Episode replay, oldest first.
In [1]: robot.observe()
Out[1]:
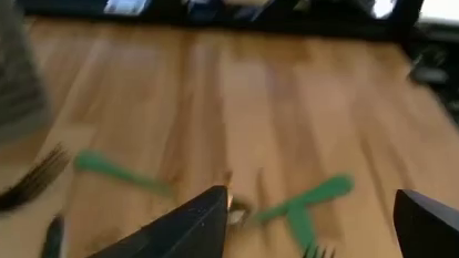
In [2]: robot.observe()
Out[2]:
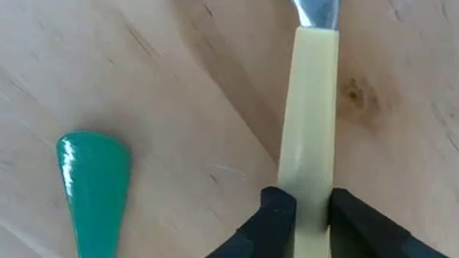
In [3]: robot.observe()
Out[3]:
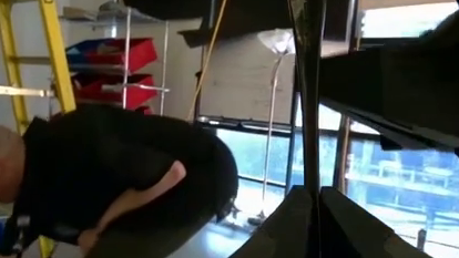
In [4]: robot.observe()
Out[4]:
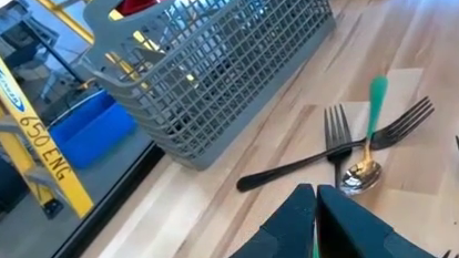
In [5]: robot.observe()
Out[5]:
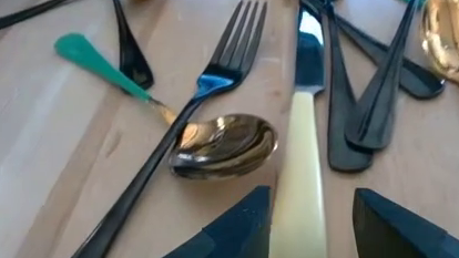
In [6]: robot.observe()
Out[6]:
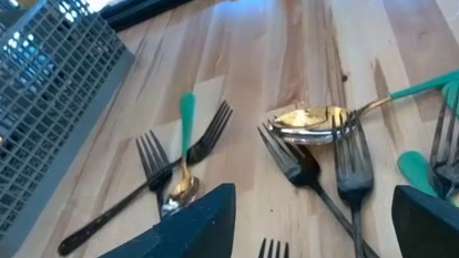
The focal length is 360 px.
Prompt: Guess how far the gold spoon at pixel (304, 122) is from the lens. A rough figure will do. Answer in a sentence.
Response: The distance from the camera to the gold spoon at pixel (304, 122) is 270 mm.

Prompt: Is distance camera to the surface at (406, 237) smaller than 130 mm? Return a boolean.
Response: True

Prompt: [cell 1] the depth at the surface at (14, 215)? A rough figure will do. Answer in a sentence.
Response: The depth of the surface at (14, 215) is 306 mm.

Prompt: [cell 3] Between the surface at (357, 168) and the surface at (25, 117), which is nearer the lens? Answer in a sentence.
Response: Comparing how far the surface at (25, 117) and the surface at (357, 168) are from the camera, the nearer is the surface at (25, 117).

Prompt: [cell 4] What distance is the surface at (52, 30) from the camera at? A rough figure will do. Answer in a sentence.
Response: The surface at (52, 30) is at a depth of 3889 mm.

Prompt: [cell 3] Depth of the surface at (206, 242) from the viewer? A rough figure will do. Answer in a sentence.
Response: From where the picture was taken, the surface at (206, 242) is about 2599 mm away.

